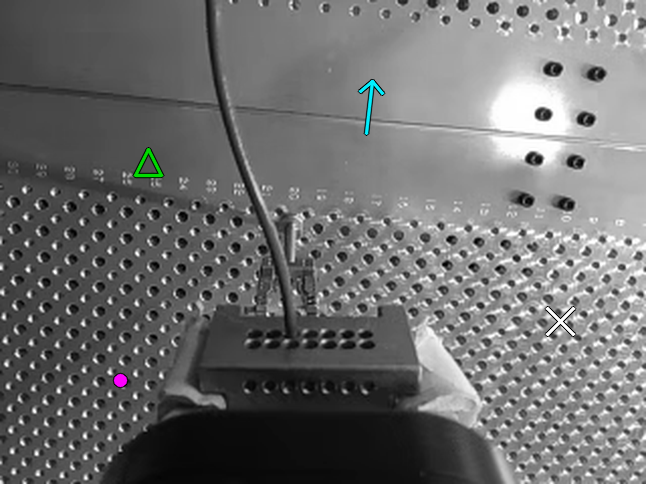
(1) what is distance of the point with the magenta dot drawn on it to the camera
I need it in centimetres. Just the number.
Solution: 47.5
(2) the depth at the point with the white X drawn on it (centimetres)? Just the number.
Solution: 47.8
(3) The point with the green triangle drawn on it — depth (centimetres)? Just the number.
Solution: 42.9
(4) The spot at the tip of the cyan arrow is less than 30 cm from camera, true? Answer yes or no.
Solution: No.
